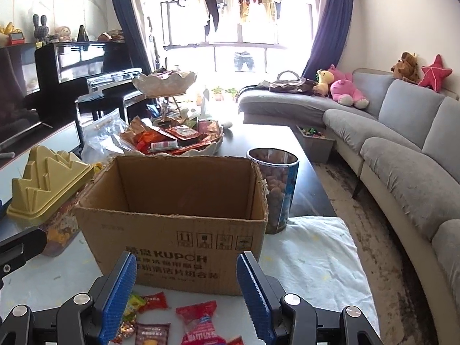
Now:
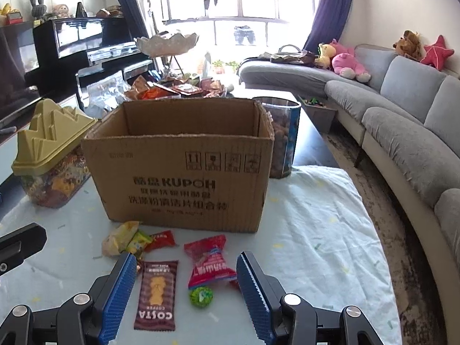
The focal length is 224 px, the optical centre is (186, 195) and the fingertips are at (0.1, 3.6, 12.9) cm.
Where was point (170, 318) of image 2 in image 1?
out of view
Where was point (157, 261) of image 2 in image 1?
[150, 324]
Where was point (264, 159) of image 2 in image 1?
[257, 239]
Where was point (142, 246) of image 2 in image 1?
[135, 308]
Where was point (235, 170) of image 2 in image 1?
[226, 248]
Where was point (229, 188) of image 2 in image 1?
[220, 262]
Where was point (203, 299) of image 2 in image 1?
out of view
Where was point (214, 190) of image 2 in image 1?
[205, 264]
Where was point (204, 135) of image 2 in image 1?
[195, 217]
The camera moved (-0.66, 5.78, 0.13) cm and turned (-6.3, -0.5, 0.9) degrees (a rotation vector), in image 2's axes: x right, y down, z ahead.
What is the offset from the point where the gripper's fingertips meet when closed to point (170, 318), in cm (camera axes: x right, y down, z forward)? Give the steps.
In image 1: out of view, so can't triangulate
Estimated depth ~ 21.4 cm
Right of the camera ~ -1.7 cm
Down from the camera ~ 13.1 cm
From the fingertips = (right, down, depth) - fingertips = (-1.7, 13.1, 21.4) - (0.1, 3.6, 12.9) = (-1.8, 9.5, 8.5) cm
Would the fingertips close on that exact spot? no
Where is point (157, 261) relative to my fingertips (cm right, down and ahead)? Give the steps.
In image 1: (150, 324)
Lens distortion: too large to triangulate
Estimated depth ~ 27.2 cm
Right of the camera ~ -3.6 cm
Down from the camera ~ 8.4 cm
From the fingertips = (right, down, depth) - fingertips = (-3.6, 8.4, 27.2) - (0.1, 3.6, 12.9) = (-3.7, 4.8, 14.3) cm
Would the fingertips close on that exact spot? no
